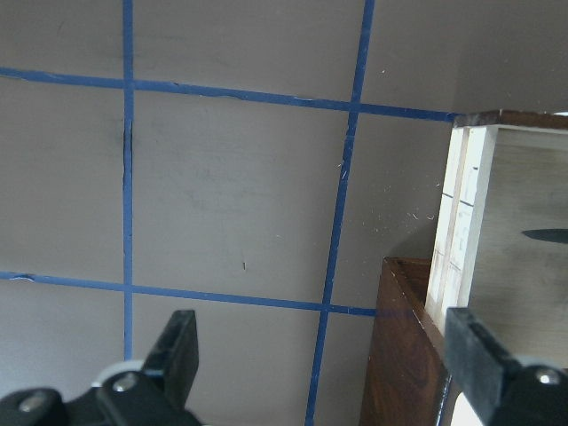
Point [217, 259] — depth, in centimetres? Answer in a sentence. The camera is 48.3 centimetres from point [217, 259].
what is distance of point [225, 162] to the camera
(Unit: centimetres) Answer in a sentence. The camera is 45.4 centimetres from point [225, 162].
If I'm looking through this camera, how far away is point [471, 138], in centimetres? Tell me briefly. 30.0 centimetres, roughly.
does point [86, 90] sit further than 20 centimetres away from the lens
Answer yes or no. yes
Which is farther out, point [81, 171] or the drawer near [497, 223]? Tell me briefly. Point [81, 171], by depth.
I'd like the distance from the camera to point [504, 145]. (Unit: centimetres) Answer in a sentence. The depth is 33.3 centimetres.
please estimate depth for point [422, 126]
(Unit: centimetres) Answer in a sentence. I'd say 44.1 centimetres.
